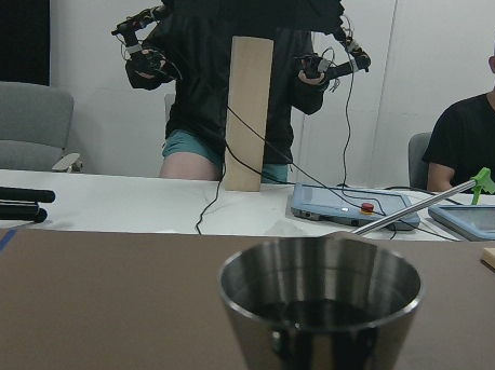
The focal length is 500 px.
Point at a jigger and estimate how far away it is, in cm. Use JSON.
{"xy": [316, 367], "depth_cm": 18.5}
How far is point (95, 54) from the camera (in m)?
2.33
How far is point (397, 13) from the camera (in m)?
2.62
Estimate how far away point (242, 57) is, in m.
1.24
